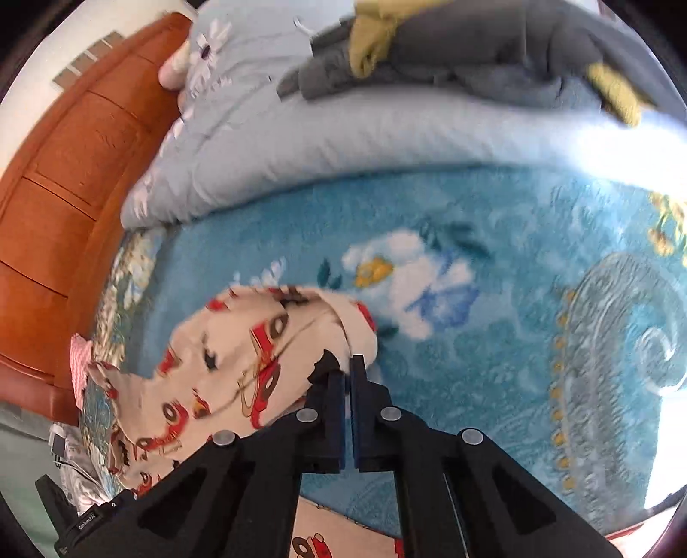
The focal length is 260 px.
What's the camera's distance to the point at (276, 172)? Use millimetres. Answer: It's roughly 248 mm from the lens.
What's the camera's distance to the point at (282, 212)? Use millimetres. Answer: It's roughly 271 mm from the lens.
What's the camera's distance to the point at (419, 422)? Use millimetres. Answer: It's roughly 73 mm from the lens.
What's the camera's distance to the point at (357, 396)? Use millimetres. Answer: It's roughly 92 mm from the lens.
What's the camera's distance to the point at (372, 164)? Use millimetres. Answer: It's roughly 212 mm from the lens.
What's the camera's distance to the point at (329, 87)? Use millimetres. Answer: It's roughly 239 mm from the lens.
